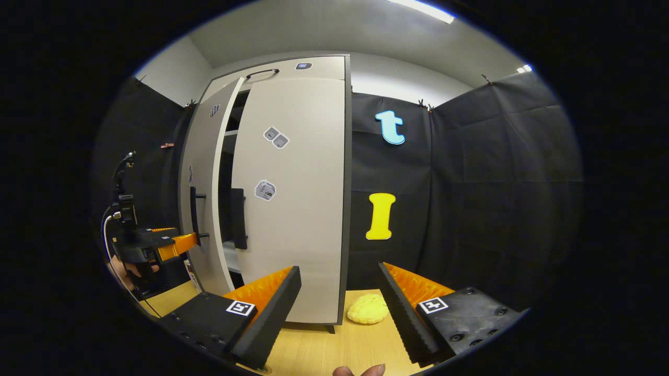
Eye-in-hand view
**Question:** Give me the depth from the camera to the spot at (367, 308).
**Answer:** Depth: 52.0 cm.

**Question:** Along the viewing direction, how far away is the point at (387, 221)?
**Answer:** The point at (387, 221) sits about 102.2 cm away.

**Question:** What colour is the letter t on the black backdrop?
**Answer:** The letter t is light blue.

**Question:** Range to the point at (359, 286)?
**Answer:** The depth is 100.4 cm.

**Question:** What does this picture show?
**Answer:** A fisheye view past a gripper's two jaws shows a tall pale cabinet with stickers on it, beside a black backdrop with two large letters on it.

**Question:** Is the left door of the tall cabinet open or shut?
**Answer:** Partly open

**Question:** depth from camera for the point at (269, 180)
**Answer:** The depth is 32.7 cm.

